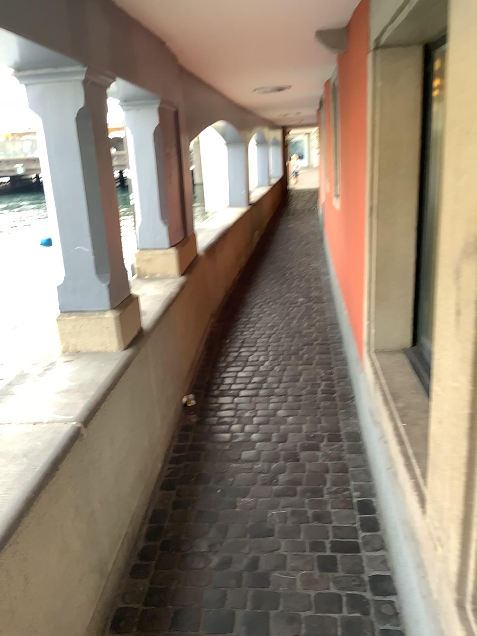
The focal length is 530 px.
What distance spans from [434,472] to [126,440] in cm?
124

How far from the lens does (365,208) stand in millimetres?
2570

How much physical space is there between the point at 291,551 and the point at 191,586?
1.31 ft

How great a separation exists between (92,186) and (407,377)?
154 cm

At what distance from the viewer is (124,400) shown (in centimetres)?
212

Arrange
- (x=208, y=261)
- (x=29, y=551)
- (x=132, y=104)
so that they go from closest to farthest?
1. (x=29, y=551)
2. (x=132, y=104)
3. (x=208, y=261)

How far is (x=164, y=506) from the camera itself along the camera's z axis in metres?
2.35

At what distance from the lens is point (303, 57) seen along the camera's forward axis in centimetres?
376

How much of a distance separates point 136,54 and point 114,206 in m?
0.91

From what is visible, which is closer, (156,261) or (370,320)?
(370,320)

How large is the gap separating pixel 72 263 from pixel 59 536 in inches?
44.1

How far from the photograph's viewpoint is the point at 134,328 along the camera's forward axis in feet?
8.14

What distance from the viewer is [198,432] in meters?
2.95

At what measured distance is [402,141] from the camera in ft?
7.56

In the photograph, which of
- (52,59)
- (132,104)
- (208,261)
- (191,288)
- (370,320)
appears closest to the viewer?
(52,59)

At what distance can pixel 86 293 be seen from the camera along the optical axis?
2.23 m

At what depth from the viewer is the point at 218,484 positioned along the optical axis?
8.14 feet

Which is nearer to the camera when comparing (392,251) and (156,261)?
(392,251)

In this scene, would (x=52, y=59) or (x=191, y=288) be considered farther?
(x=191, y=288)

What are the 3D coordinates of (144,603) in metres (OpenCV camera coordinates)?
(-0.33, 1.02, 1.85)

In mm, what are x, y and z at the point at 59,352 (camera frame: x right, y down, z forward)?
(-769, 181, 2285)

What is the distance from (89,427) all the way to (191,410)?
151 centimetres

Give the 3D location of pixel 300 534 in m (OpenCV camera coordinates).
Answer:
(0.25, 0.89, 2.12)
